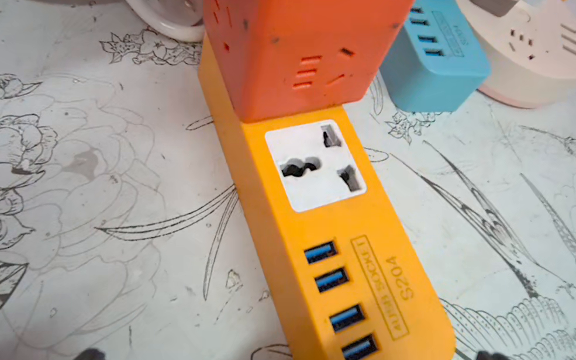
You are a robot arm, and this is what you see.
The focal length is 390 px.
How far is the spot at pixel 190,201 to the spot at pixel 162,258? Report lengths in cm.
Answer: 2.4 cm
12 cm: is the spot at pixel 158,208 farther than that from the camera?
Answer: Yes
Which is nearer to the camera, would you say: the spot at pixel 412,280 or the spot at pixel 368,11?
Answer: The spot at pixel 368,11
